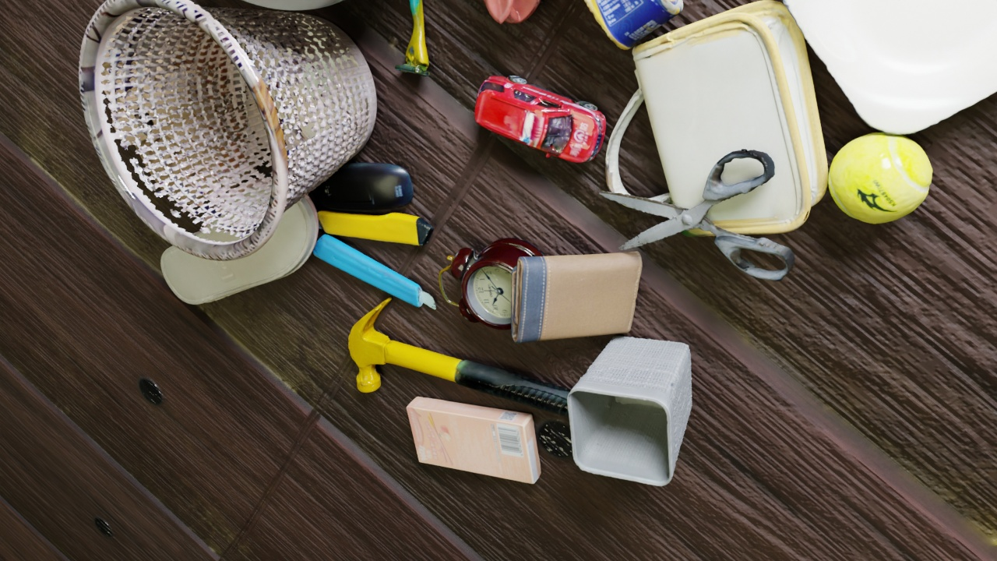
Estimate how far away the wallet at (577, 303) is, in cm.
65.7
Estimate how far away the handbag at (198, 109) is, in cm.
77.2
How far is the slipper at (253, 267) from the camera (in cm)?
85.3
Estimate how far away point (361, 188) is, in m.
0.75
